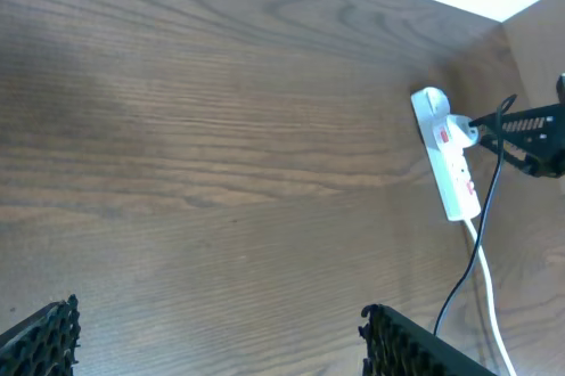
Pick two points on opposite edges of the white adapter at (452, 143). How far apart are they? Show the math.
Physical size ~ 20.3 cm
Edges: (435, 87), (475, 216)
Apparent size = sqrt((475 - 435)**2 + (216 - 87)**2) = 135 px
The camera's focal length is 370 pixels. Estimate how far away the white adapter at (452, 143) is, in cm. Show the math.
Depth = focal length * physical size / apparent size = 370 * 20.3 / 135 = 55.6 cm
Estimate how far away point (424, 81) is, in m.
0.620
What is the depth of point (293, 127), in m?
0.442
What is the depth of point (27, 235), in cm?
27.8
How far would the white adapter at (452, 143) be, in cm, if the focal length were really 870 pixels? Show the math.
Depth = focal length * physical size / apparent size = 870 * 20.3 / 135 = 130.8 cm
